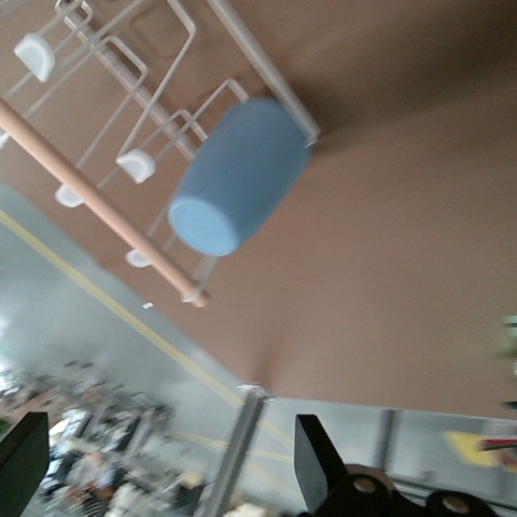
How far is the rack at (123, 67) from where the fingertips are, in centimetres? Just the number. 34.4
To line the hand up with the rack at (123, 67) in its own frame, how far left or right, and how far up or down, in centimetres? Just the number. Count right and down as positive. (-6.3, -22.7)
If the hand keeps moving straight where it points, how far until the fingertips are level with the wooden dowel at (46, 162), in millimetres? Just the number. 114
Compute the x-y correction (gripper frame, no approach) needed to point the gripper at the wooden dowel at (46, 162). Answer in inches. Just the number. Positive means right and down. (-3.5, -4.6)
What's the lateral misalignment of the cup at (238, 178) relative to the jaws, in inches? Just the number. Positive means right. 1.4
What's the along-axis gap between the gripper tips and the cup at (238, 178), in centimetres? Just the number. 12.4
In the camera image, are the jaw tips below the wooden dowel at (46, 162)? yes
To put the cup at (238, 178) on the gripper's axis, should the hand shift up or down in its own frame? up
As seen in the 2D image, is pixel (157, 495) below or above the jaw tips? below
